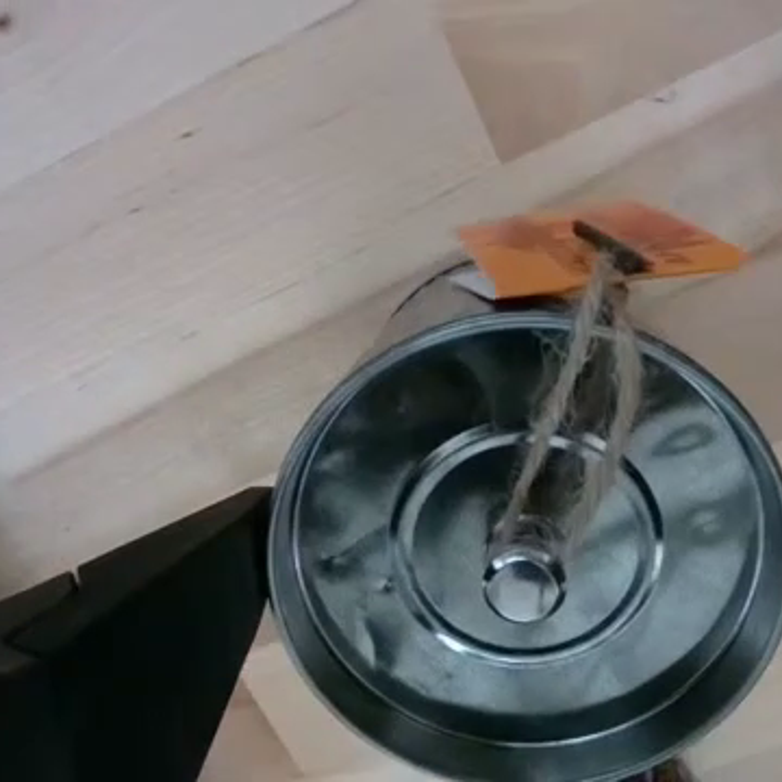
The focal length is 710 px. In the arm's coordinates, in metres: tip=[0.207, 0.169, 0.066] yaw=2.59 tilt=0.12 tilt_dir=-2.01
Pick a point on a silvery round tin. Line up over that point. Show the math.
Silvery round tin: at (520, 665)
Spot straight below the gripper: (531, 521)
Error right in the image ≈ -0.002 m
Error up in the image ≈ -0.021 m
Image right, in the arm's axes = (cos(yaw), sin(yaw)) = (cos(2.59), sin(2.59)) = (-0.852, 0.524)
Image up, in the arm's axes = (-sin(yaw), cos(yaw)) = (-0.524, -0.852)
Move = error right * image right + error up * image up = -0.002 * (-0.852, 0.524) + (-0.021) * (-0.524, -0.852) = (0.013, 0.017) m
New position = tip + move = (0.207, 0.169) + (0.013, 0.017) = (0.220, 0.186) m
Distance to move = sqrt(0.013^2 + 0.017^2) = 0.021 m
Lined up to begin with (within 0.02 m)? 0.021 >= 0.02, so no
